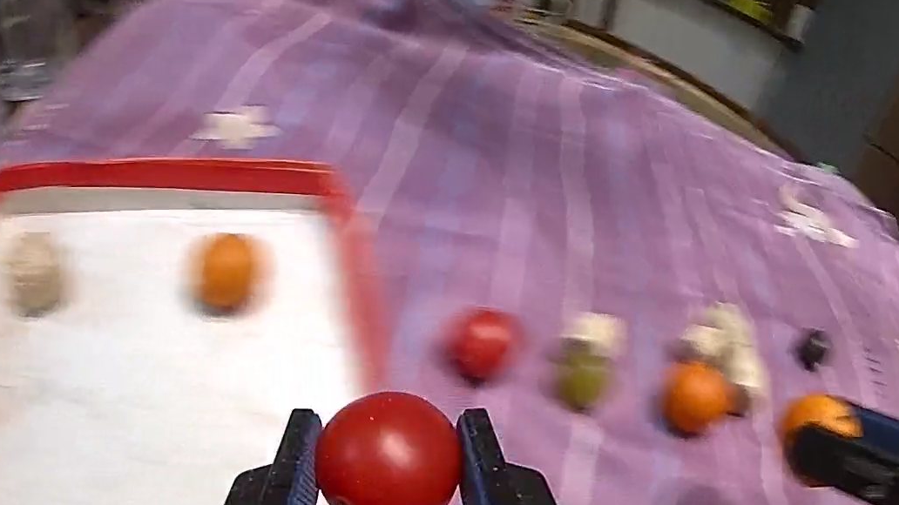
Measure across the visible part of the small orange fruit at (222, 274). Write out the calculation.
Physical size ≈ 2.9 cm
Edge pixels: (195, 274), (262, 274)
Size in the image = 262 - 195 = 67 px
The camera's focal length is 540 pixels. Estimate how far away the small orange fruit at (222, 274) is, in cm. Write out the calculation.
Depth = focal length × physical size / size in the image = 540 × 2.9 / 67 = 23.4 cm
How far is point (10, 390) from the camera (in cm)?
18.3
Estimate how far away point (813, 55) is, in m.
1.288
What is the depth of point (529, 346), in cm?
25.6
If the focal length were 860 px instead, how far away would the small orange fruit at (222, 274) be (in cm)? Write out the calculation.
Depth = focal length × physical size / size in the image = 860 × 2.9 / 67 = 37.2 cm
